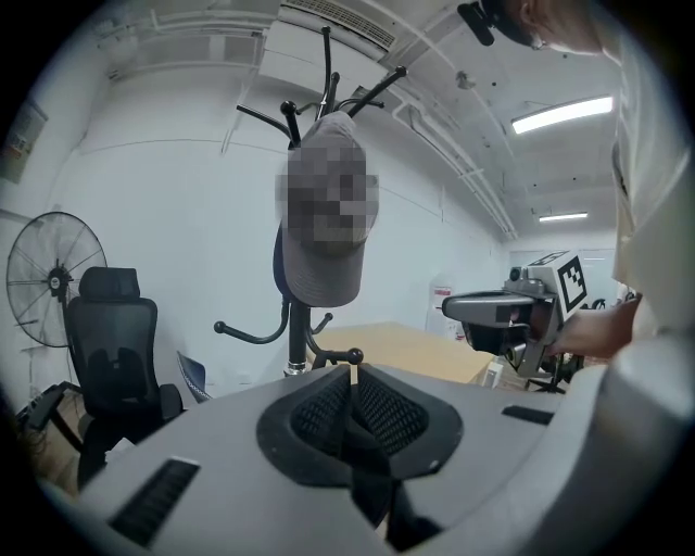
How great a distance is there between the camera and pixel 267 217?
1.070 metres

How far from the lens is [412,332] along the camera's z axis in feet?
4.409

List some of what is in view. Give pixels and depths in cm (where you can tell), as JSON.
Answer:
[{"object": "black backpack strap", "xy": [367, 468]}, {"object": "rack", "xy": [292, 326], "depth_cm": 26.7}]

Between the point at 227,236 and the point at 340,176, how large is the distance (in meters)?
1.169

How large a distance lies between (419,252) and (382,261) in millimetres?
608

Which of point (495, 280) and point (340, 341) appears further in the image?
point (495, 280)

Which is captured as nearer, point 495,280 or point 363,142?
point 363,142

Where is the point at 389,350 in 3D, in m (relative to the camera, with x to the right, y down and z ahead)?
(0.249, 0.438, 0.955)

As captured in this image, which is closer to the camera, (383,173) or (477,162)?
(383,173)

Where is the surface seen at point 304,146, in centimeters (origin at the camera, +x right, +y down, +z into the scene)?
(-4.4, -13.2, 13.2)

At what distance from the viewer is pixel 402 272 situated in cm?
177.2

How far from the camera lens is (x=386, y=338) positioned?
1186 mm

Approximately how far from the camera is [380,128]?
1.521 metres

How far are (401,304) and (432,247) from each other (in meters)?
0.927

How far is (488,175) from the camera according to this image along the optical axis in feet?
7.202

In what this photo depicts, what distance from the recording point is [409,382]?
0.078 meters

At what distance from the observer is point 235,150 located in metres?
0.891

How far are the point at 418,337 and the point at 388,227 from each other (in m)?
1.110
